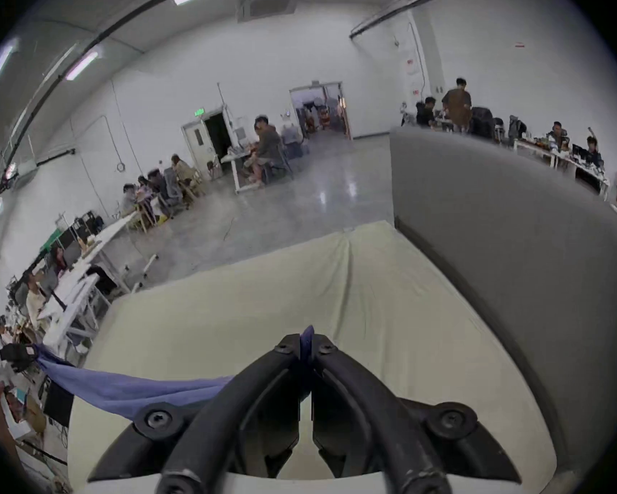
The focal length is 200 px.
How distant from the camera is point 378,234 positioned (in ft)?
3.243

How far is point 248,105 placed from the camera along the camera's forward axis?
5.056 metres

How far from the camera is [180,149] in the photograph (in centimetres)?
520.5

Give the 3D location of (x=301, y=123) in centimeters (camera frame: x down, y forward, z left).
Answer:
(-405.9, 599.0, 20.1)

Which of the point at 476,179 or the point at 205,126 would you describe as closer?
the point at 476,179

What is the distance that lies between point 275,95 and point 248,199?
13.253 ft

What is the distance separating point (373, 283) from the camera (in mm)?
748

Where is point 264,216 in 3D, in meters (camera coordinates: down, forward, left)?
(-0.416, 2.731, 0.601)

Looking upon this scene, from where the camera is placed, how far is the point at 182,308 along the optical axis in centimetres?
85.4

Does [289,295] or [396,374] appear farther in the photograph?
[289,295]

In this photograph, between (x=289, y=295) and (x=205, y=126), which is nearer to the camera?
(x=289, y=295)

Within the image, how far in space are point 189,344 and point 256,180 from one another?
383.9 centimetres

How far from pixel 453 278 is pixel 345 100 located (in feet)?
22.588

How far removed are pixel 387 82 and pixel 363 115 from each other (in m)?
1.631

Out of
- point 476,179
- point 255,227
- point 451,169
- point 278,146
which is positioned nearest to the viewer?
point 476,179

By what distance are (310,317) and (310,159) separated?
4.980 metres

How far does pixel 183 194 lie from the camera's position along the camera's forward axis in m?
4.101

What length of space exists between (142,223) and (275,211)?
130.74 inches

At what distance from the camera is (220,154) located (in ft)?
18.921

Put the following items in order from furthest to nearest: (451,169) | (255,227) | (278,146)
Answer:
(278,146), (255,227), (451,169)

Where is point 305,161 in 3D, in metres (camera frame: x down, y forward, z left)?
(-2.148, 4.886, 0.061)

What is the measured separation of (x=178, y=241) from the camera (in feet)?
9.047

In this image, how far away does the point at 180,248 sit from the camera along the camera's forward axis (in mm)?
2542
